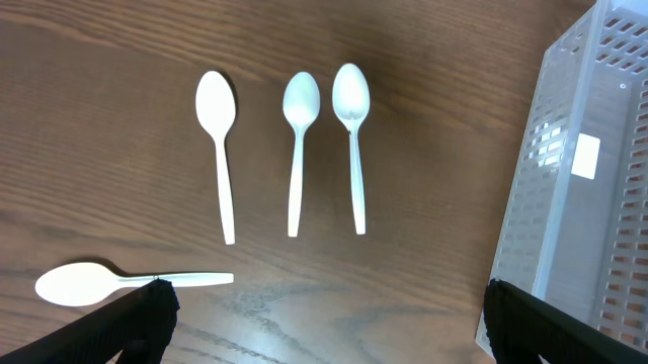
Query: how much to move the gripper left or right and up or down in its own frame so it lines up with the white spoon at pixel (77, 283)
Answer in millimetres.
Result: Left: 229 mm, then down: 143 mm
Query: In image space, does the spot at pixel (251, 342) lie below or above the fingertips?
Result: Below
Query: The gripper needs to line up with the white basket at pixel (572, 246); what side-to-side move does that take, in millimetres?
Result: Right: 245 mm
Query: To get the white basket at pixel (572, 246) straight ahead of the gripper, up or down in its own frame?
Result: Down
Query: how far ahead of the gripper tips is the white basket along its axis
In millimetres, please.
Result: ~192 mm
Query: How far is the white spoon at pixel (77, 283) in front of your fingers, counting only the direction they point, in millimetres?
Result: ~156 mm
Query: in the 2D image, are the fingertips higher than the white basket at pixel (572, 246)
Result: No
